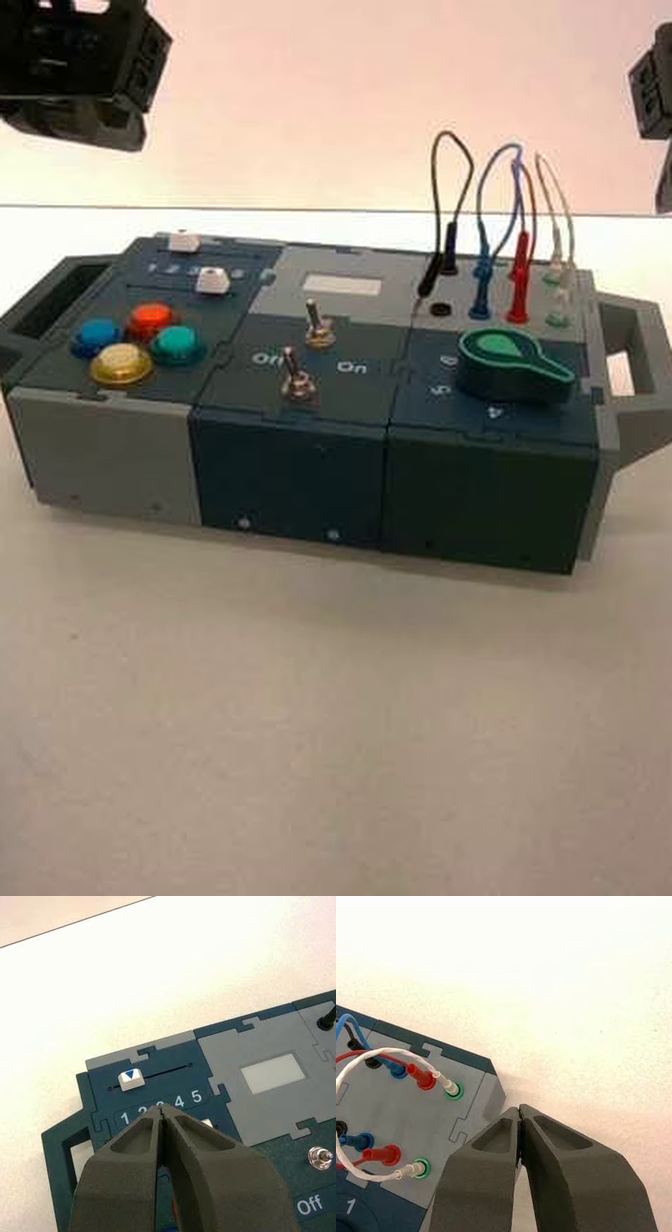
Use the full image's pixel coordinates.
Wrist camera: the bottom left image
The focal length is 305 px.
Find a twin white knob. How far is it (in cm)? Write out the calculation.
Pixel: (131, 1078)
Edges: (119, 1083), (142, 1075)
Size in the image = √((142 - 119)² + (1083 - 1075)²) = 24 px
True size ≈ 1.9 cm
Depth = focal length · true size / size in the image = 305 · 1.9 / 24 = 24.1 cm
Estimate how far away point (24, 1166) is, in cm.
30.8
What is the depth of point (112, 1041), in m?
0.366
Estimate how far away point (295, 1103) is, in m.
0.240
